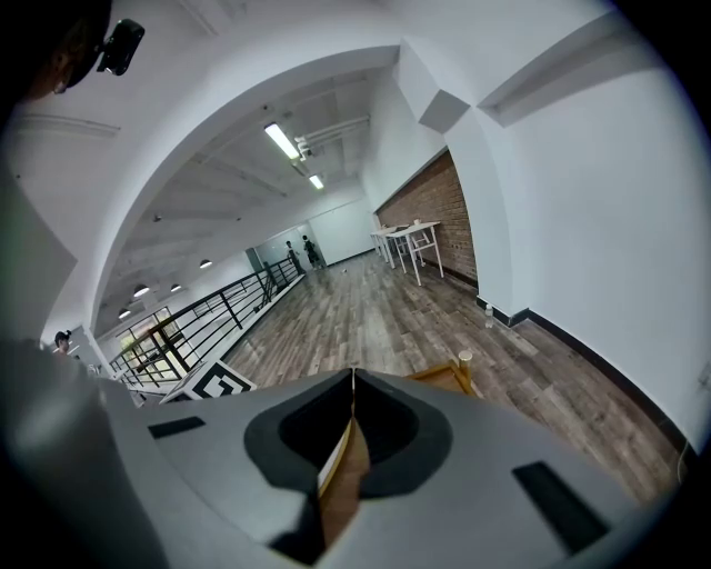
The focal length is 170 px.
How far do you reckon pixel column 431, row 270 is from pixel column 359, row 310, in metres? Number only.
1.331
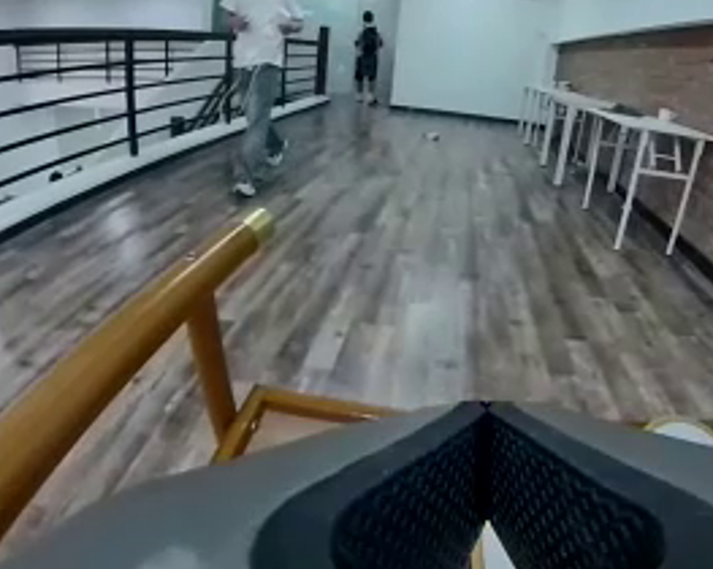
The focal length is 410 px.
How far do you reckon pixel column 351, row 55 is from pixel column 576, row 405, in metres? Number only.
5.341
